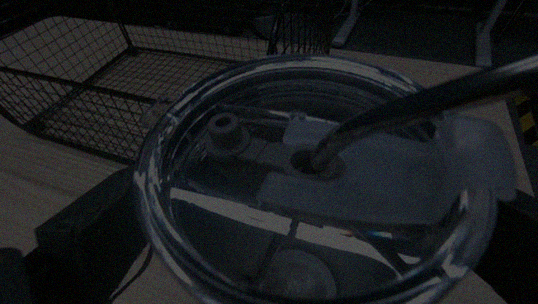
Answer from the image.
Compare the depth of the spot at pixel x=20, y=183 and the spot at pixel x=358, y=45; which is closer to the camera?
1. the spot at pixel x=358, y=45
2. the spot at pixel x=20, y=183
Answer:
2
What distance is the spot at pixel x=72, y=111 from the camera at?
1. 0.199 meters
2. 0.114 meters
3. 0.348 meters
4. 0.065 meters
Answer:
3
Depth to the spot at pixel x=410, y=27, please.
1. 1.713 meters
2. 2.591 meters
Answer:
1
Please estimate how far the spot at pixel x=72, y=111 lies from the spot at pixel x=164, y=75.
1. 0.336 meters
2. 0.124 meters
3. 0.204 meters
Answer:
2
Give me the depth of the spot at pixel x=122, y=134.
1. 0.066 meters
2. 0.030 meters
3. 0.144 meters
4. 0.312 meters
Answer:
4
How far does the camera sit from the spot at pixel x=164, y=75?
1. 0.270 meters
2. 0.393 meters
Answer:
2
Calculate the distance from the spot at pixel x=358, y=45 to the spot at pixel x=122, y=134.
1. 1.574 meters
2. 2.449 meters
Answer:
1
